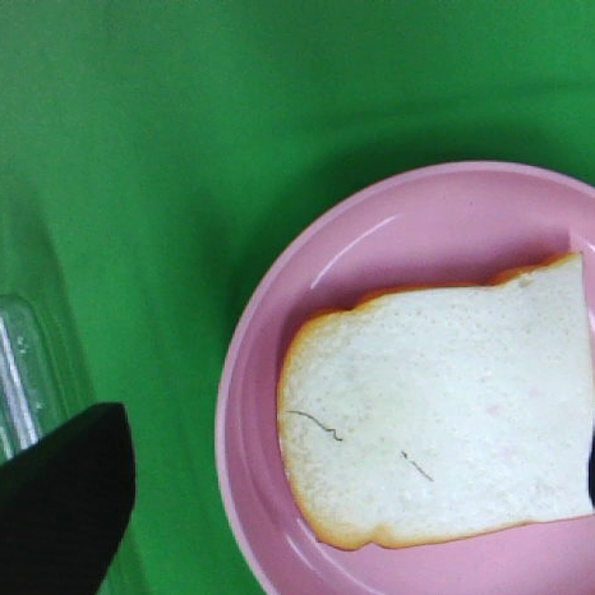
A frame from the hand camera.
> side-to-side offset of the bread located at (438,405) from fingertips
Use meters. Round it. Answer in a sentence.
The side-to-side move that centers the gripper on the bread located at (438,405) is 0.03 meters to the right.
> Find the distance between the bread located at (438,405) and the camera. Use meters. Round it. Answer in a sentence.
In camera coordinates, the bread located at (438,405) has a depth of 0.25 meters.
